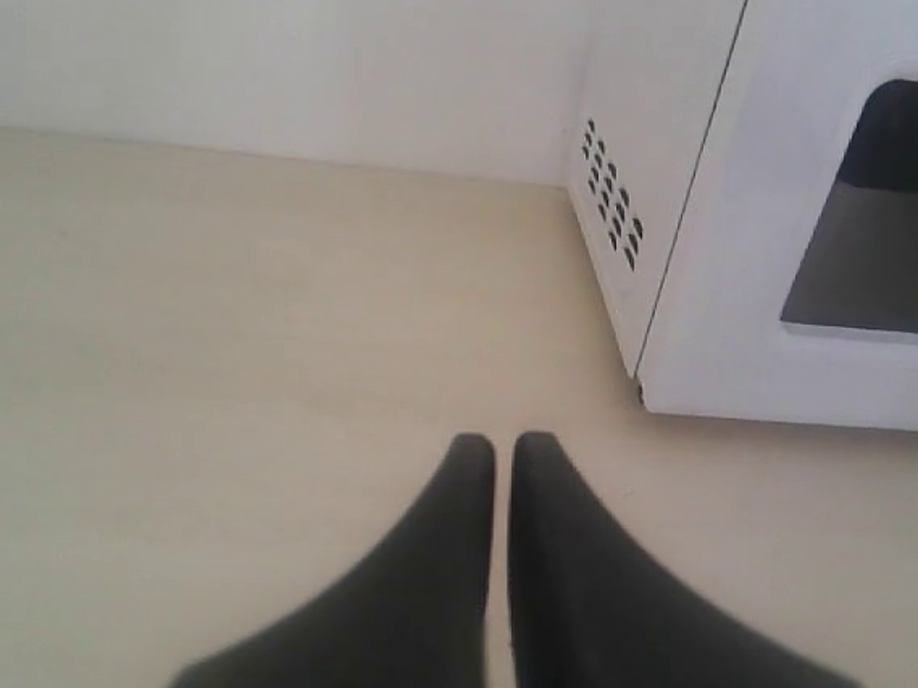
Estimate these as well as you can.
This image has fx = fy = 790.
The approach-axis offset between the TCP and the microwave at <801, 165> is 8.6 in.
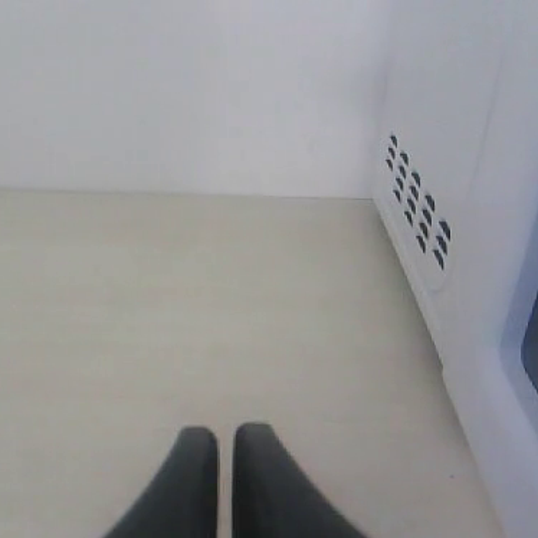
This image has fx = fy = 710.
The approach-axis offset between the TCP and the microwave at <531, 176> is 7.9 in.
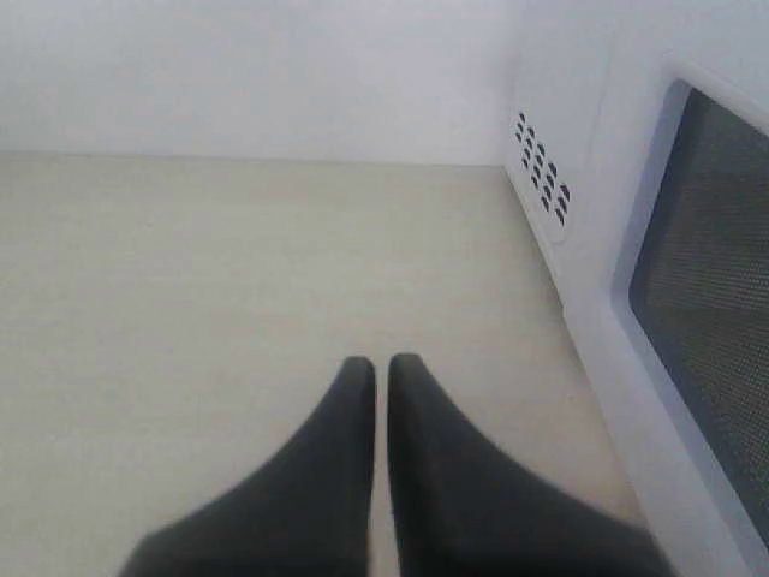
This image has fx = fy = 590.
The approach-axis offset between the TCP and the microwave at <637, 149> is 7.8 in.
